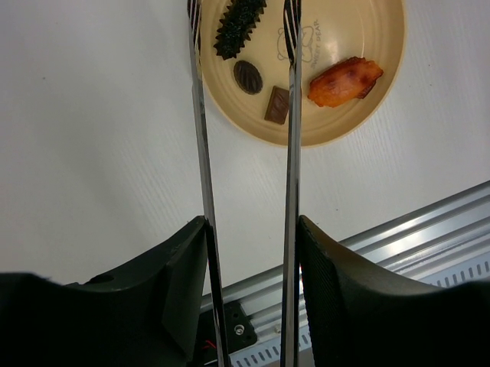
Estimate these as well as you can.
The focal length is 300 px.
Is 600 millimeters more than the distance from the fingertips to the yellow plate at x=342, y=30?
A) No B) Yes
B
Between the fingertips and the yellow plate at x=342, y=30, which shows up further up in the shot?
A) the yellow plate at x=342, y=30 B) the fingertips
A
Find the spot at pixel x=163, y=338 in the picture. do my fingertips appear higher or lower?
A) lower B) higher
B
